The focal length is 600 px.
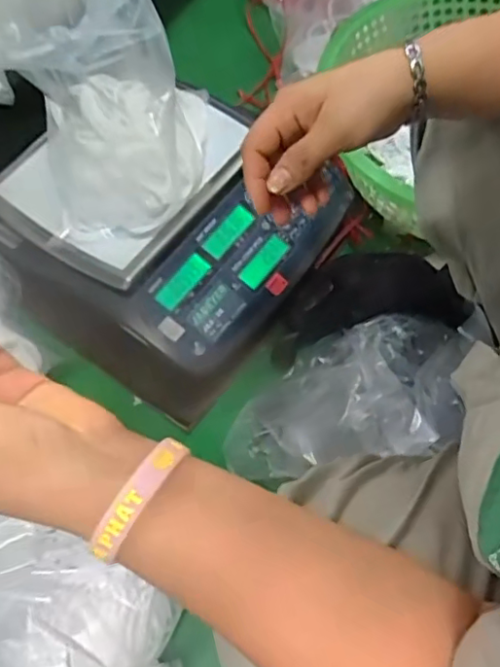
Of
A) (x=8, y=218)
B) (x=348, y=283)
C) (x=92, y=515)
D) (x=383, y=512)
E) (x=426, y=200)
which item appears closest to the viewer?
(x=92, y=515)

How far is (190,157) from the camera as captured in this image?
695 mm

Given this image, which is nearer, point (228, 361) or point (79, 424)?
point (79, 424)

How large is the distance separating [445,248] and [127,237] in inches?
14.19

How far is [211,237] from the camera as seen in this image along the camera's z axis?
73.5cm

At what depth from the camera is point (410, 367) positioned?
0.670 m

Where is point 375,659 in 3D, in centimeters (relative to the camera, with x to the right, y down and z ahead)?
(5.6, 14.5, 25.4)

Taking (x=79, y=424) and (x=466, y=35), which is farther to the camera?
(x=466, y=35)

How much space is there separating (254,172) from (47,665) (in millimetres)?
362

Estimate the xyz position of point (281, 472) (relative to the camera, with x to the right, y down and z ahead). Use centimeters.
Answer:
(3.6, 15.6, 66.3)

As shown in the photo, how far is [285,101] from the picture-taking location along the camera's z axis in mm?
377

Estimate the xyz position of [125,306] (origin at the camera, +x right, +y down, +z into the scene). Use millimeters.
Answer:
(-140, -29, 696)

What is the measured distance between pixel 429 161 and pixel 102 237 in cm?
39.5

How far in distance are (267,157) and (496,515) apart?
0.865ft

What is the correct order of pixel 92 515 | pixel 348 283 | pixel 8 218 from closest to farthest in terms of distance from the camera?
pixel 92 515
pixel 348 283
pixel 8 218

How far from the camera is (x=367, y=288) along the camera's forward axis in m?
0.699

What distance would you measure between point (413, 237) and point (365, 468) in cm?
48.0

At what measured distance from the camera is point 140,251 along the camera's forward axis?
2.312 feet

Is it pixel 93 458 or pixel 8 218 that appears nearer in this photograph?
pixel 93 458

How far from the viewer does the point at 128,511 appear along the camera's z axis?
9.67 inches

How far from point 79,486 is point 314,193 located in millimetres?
257

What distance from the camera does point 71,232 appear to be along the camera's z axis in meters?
0.718

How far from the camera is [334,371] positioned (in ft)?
2.174
